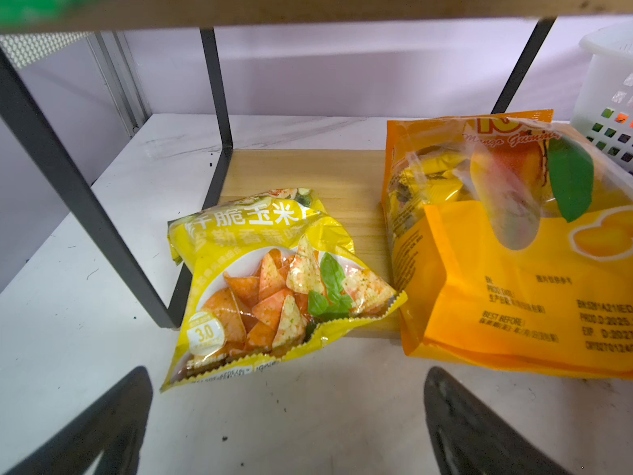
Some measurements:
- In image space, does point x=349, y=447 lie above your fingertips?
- No
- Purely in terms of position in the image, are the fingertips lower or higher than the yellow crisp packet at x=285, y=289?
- Lower
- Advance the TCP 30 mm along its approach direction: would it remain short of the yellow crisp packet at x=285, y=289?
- Yes
